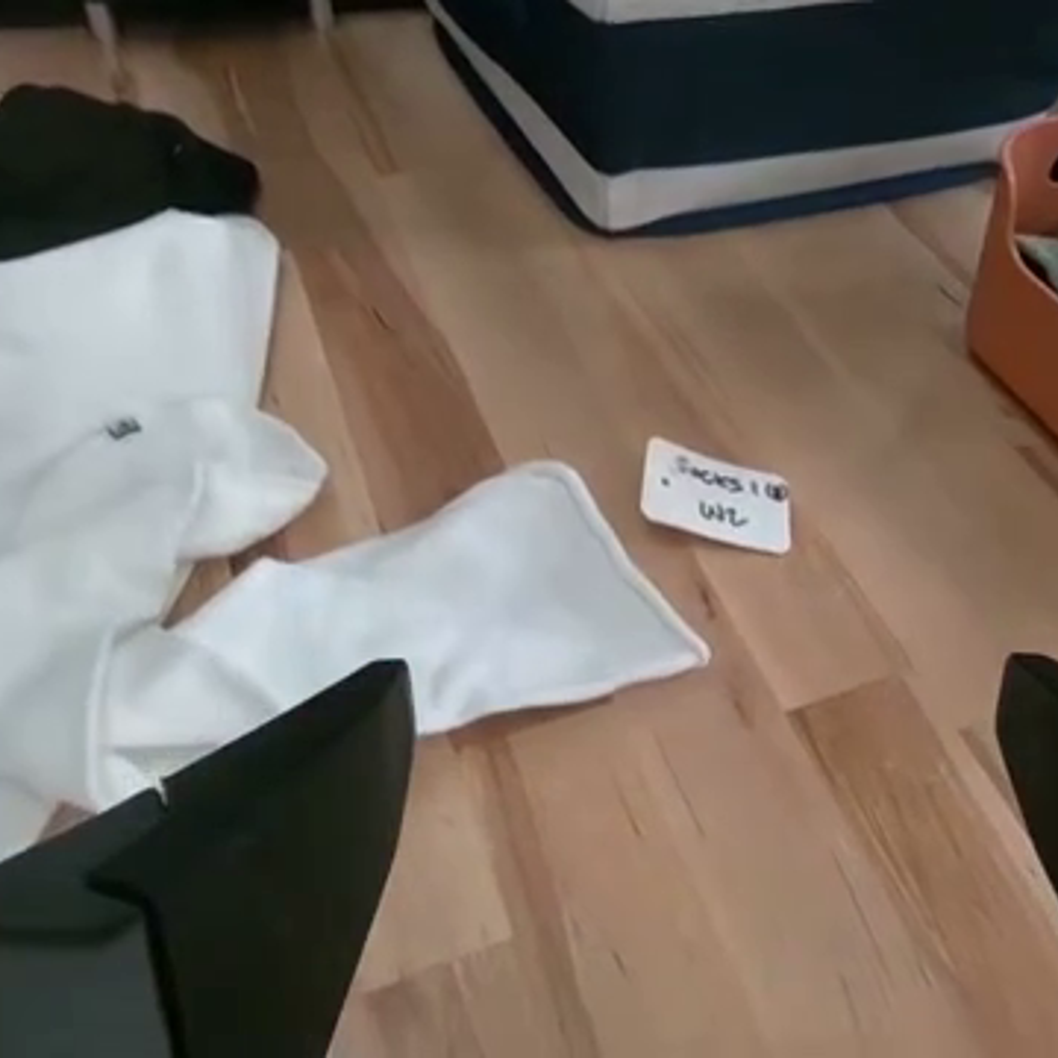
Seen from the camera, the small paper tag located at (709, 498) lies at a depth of 308 millimeters.
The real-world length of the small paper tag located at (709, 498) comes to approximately 49 millimeters.
